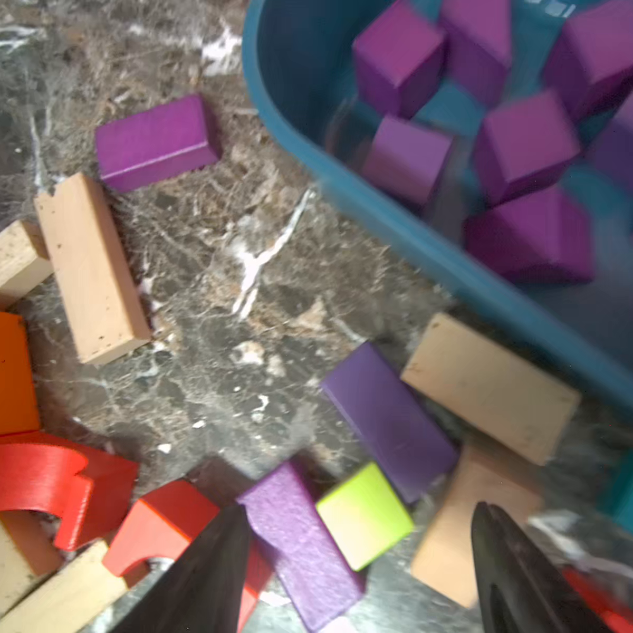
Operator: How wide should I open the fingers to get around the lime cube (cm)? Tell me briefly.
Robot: Around 3.1 cm, I'd say.
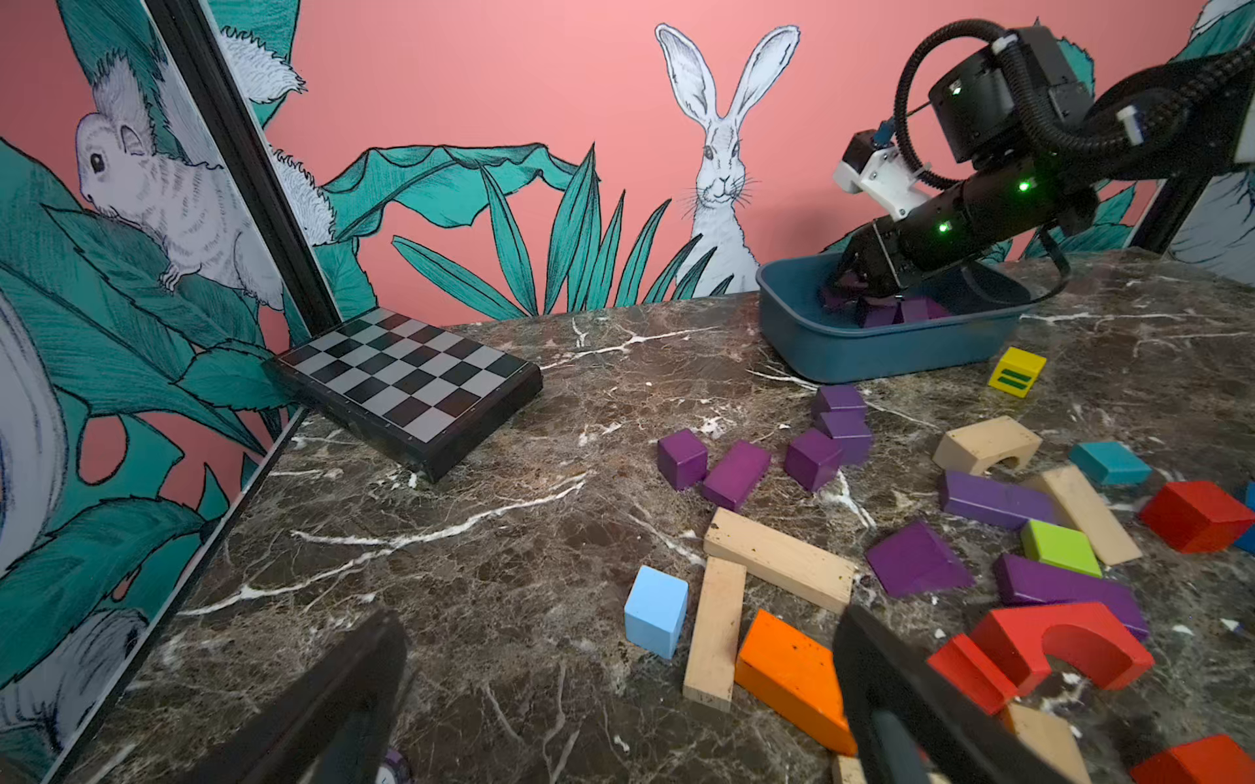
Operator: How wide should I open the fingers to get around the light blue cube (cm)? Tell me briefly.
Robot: Around 3.2 cm, I'd say.
